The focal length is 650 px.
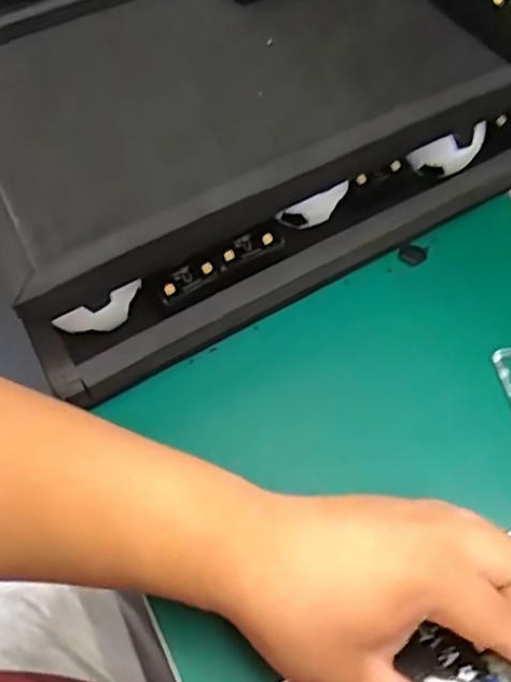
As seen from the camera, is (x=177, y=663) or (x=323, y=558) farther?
(x=177, y=663)

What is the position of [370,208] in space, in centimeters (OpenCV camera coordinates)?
(7.9, -9.1, 44.3)

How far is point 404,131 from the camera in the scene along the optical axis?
39.2 cm

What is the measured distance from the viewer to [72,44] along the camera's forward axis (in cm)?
52.0

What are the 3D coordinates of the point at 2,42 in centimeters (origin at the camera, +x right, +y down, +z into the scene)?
(-19.2, -22.7, 49.6)

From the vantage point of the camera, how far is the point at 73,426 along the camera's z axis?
325 millimetres

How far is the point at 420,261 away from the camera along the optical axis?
450mm

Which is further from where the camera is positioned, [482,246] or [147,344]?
[482,246]

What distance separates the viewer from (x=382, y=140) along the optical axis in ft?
1.271

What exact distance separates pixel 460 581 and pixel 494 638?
0.088 ft

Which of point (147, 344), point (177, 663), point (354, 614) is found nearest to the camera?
point (354, 614)

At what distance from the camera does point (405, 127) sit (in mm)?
391

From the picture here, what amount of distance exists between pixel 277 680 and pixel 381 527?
10.0cm

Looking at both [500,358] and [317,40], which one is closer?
[500,358]

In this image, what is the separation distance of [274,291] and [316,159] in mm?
90

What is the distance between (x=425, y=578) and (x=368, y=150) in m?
0.244

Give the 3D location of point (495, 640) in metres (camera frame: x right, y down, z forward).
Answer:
(0.098, 0.122, 0.267)

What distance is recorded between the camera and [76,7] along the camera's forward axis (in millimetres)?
492

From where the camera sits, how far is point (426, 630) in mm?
298

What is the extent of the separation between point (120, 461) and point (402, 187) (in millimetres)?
274

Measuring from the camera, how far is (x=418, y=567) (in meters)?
0.266

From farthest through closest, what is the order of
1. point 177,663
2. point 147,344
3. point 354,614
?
point 147,344 → point 177,663 → point 354,614

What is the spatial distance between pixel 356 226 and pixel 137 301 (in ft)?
0.504
